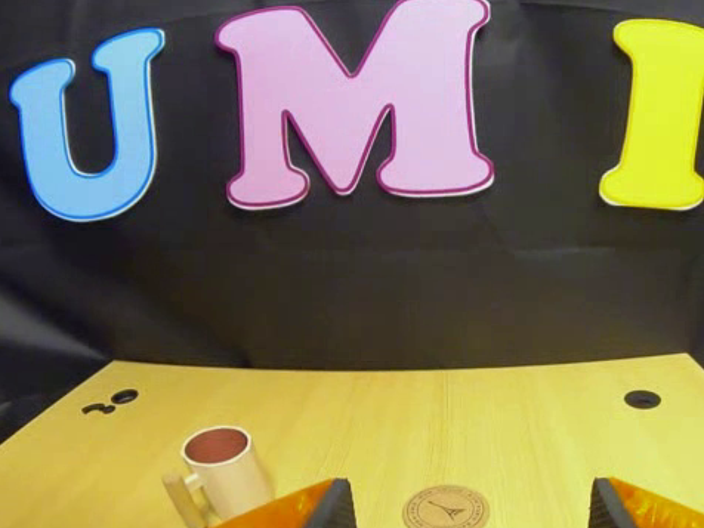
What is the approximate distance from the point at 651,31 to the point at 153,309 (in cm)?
90.1

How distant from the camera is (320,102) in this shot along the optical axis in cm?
57.9

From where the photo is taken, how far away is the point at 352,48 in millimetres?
548

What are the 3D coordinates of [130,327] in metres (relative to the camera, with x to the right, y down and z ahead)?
(-0.417, 0.125, 0.811)

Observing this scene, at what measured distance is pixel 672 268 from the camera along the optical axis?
58.6 cm

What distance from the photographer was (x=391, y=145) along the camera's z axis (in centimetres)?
59.0

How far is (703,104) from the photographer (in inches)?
19.05

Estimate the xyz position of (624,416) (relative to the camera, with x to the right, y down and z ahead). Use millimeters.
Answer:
(346, 229, 519)

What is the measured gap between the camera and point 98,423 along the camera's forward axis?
658mm

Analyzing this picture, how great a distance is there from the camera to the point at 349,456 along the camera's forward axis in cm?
54.6

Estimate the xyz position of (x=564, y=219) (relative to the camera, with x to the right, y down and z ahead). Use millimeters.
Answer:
(282, -70, 593)

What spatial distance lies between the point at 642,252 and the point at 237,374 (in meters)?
0.70

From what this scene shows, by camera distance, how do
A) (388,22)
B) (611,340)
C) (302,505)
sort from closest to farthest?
1. (302,505)
2. (388,22)
3. (611,340)

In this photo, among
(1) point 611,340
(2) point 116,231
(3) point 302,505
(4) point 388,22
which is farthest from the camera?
(2) point 116,231

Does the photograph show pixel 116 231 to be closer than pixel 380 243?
No

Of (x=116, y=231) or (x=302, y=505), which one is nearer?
(x=302, y=505)

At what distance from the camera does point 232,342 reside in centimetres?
78.3

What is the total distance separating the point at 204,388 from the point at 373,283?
1.184ft

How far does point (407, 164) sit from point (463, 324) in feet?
0.92

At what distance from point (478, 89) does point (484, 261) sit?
0.26 m

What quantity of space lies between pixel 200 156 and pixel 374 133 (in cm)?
24.9

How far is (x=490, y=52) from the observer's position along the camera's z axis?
0.53m

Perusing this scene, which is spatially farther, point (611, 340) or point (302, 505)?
point (611, 340)
